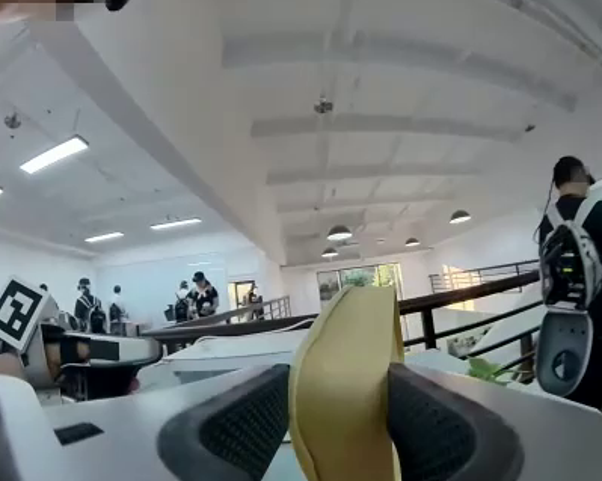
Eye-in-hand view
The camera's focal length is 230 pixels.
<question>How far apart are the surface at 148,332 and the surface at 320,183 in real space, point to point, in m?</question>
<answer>4.679 meters</answer>
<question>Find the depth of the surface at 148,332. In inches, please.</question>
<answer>45.5 inches</answer>
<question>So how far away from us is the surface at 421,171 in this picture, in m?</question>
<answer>4.750 meters</answer>
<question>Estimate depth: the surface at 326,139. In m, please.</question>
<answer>3.855 meters</answer>
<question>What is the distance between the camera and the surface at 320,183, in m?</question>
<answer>5.249 meters</answer>
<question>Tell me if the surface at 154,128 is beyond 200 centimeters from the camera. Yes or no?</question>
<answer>no</answer>
